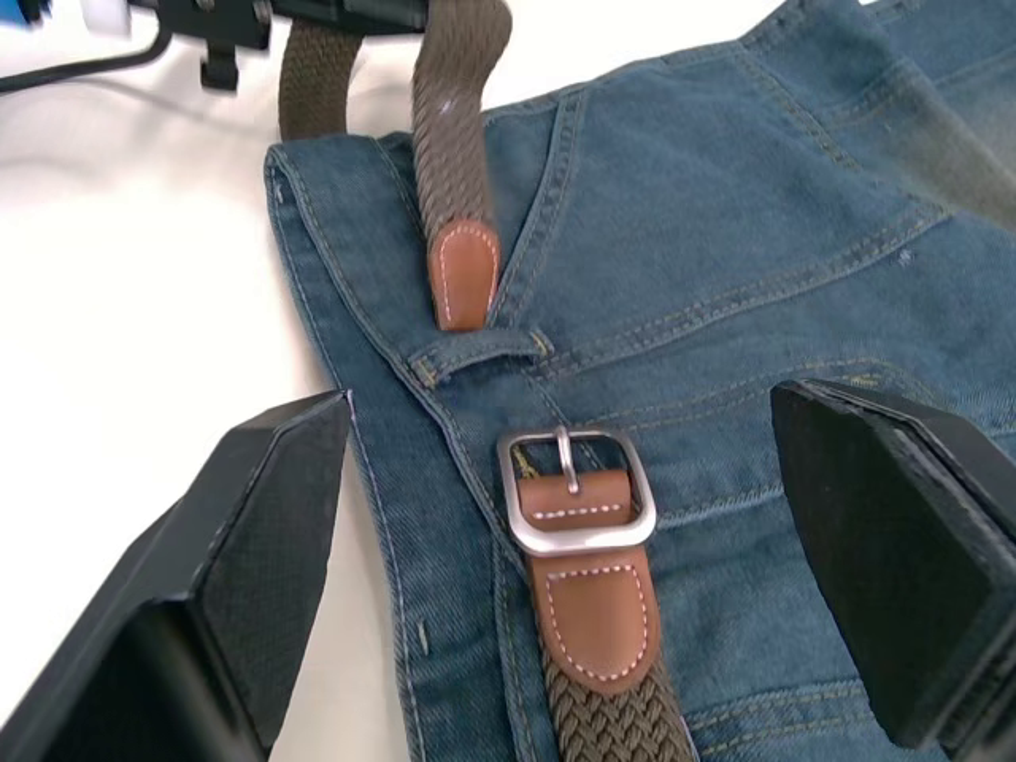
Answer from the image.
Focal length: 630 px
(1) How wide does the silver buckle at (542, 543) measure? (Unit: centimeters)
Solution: 3.9 centimeters
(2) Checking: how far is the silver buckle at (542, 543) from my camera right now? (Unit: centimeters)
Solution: 15.7 centimeters
